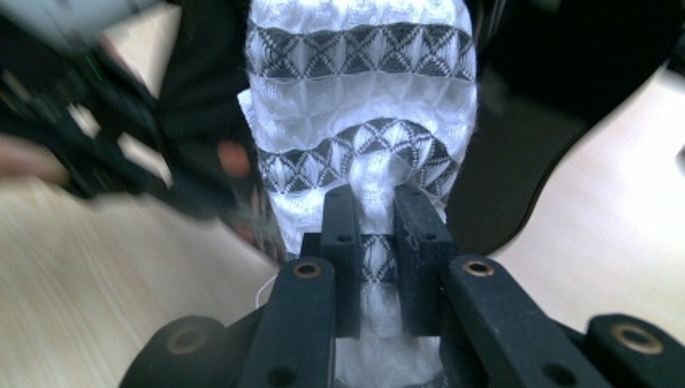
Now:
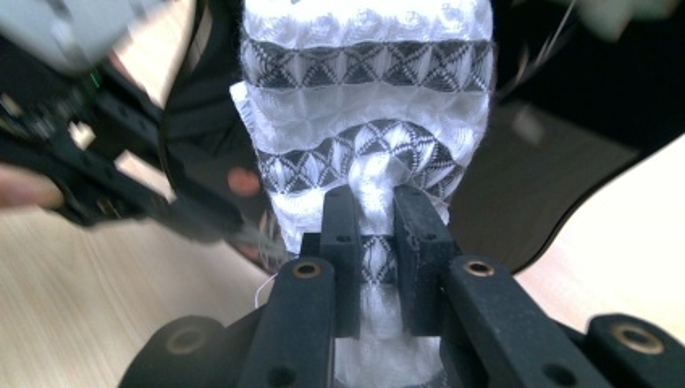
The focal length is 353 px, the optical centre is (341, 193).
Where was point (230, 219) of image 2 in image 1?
[222, 197]
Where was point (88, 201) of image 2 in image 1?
[89, 176]
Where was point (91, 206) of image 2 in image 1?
[92, 180]
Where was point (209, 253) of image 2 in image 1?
[207, 240]
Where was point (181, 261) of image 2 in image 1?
[181, 248]
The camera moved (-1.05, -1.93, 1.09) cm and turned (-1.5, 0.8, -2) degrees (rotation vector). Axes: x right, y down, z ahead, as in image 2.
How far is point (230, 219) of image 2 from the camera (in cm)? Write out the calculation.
Same point in image 1: (222, 197)
Lens distortion: small
Corrected for the turn = (222, 197) rotated by (1.5, -0.8, 2) degrees = (217, 183)
Shift in y = 183 - 219 = -36 px
Pixels from centre = 183 - 193 = -10 px
Depth = (focal length * move down - pixels from centre * move ahead) / shift = (353 * (-1.93) - (-10) * 1.09) / (-36) = (-681.29 - (-10.9)) / (-36) = -670.39 / (-36) = 18.6 cm
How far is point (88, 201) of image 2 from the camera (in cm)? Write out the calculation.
Same point in image 1: (89, 176)
Lens distortion: small
Corrected for the turn = (89, 176) rotated by (1.5, -0.8, 2) degrees = (82, 158)
Shift in y = 158 - 201 = -43 px
Pixels from centre = 158 - 193 = -35 px
Depth = (focal length * move down - pixels from centre * move ahead) / shift = (353 * (-1.93) - (-35) * 1.09) / (-43) = (-681.29 - (-38.15)) / (-43) = -643.14 / (-43) = 15.0 cm
